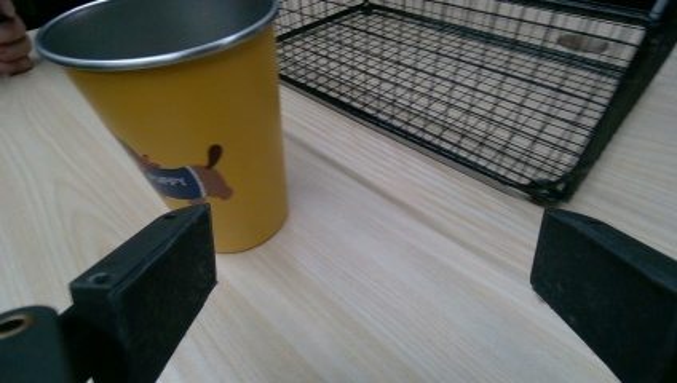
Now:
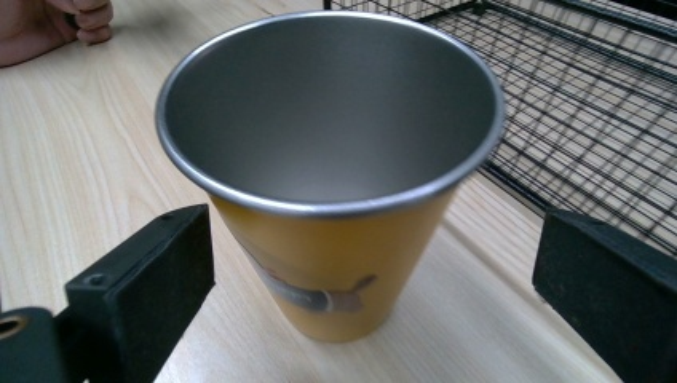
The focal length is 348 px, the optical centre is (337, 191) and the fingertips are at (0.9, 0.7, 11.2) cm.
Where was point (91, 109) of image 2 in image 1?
[15, 123]
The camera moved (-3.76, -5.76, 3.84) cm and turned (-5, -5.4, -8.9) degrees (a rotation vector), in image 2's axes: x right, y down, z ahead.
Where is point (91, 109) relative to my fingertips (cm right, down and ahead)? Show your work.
In image 1: (15, 123)
Lens distortion: small
With the camera's turn undone = (15, 123) rotated by (5, 5.4, 8.9) degrees = (79, 53)
Disparity in y = 53 - 109 = -56 px
Pixels from centre = 53 - 191 = -138 px
Depth = (focal length * move down - pixels from centre * move ahead) / disparity = (348 * (-5.76) - (-138) * 3.84) / (-56) = (-2004.48 - (-529.92)) / (-56) = -1474.56 / (-56) = 26.3 cm
Right of the camera: about -18.8 cm
Down from the camera: about -6.2 cm
From the fingertips = (right, down, depth) - fingertips = (-18.8, -6.2, 26.3) - (0.9, 0.7, 11.2) = (-19.7, -6.9, 15.1) cm
Would the fingertips close on that exact spot? no
